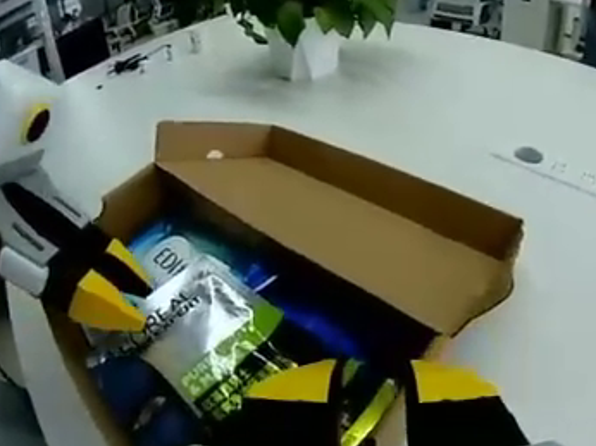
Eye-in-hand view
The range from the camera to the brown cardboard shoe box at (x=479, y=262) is 26.0 cm.
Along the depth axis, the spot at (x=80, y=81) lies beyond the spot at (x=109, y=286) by 97.9 cm.
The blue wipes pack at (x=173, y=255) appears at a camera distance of 30.1 cm.
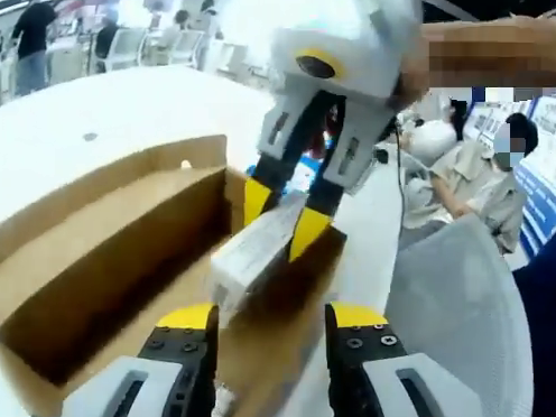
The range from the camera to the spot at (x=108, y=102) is 48.9 cm.
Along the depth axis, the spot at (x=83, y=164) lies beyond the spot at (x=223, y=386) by 15.1 cm.
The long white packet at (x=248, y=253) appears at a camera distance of 14.1 cm.
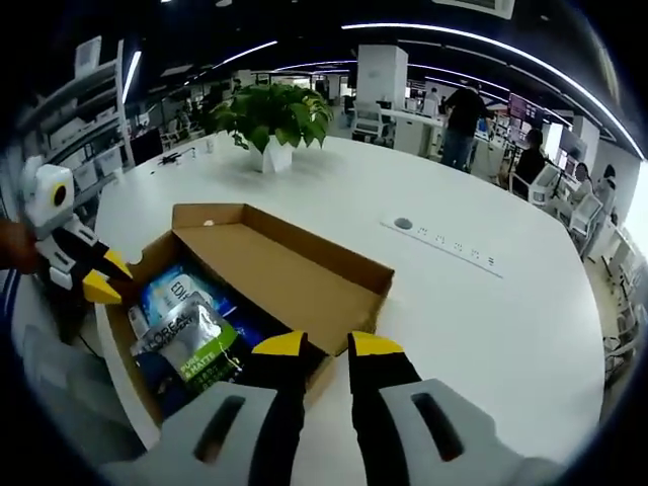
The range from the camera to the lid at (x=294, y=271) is 27.7 cm.
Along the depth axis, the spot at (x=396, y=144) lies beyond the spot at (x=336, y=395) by 259.4 cm.
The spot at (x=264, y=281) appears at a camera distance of 22.8 cm.
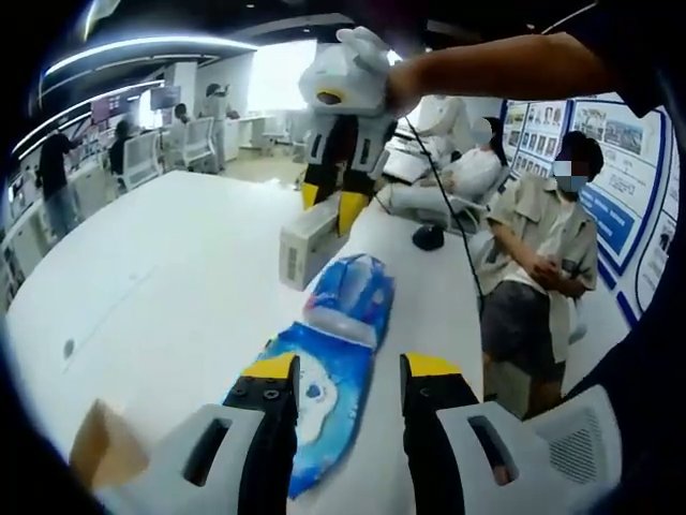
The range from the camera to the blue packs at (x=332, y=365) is 21.6 cm.
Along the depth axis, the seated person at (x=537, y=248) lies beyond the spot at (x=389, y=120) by 45.7 cm.
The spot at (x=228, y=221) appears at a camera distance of 45.9 cm.
